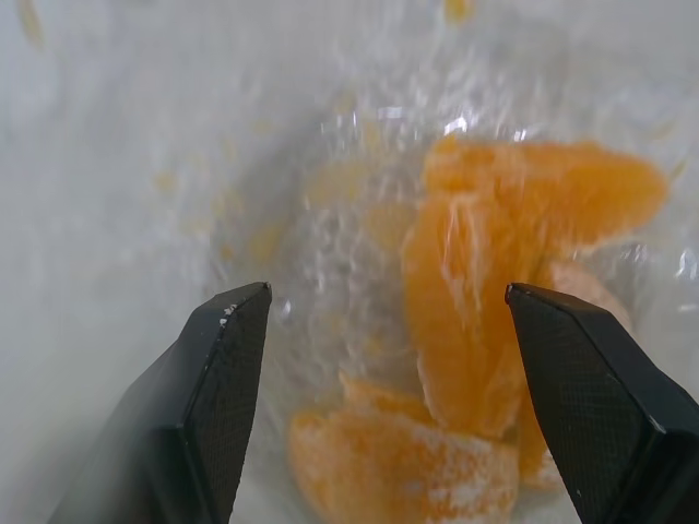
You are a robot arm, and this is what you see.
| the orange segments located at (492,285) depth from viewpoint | 11 centimeters |
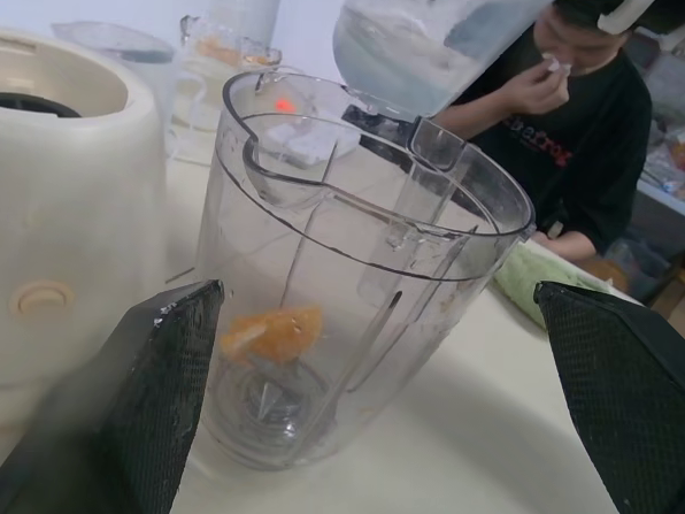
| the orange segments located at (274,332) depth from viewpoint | 17 centimeters |
